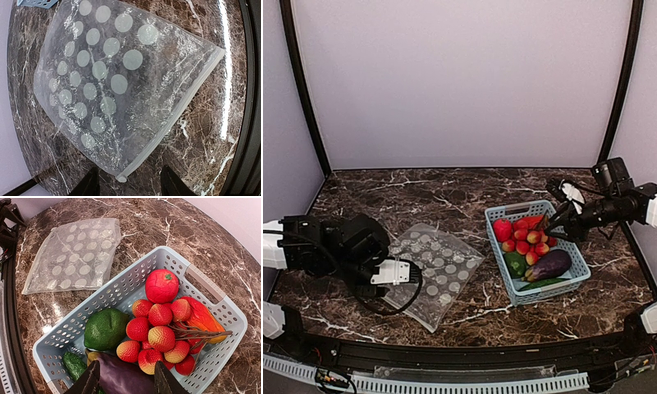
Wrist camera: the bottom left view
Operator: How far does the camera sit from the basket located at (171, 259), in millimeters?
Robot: Approx. 237 millimeters.
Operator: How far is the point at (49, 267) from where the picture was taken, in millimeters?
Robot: Approx. 350 millimeters.
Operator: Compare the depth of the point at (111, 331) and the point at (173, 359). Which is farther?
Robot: The point at (111, 331).
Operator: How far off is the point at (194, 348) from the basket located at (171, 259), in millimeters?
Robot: Approx. 157 millimeters.
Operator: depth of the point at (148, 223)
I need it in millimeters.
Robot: Approx. 392 millimeters.
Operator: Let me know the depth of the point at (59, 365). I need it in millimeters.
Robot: Approx. 206 millimeters.
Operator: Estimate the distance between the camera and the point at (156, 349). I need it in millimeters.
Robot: Approx. 182 millimeters.
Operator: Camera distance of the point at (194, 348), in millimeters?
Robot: Approx. 194 millimeters.
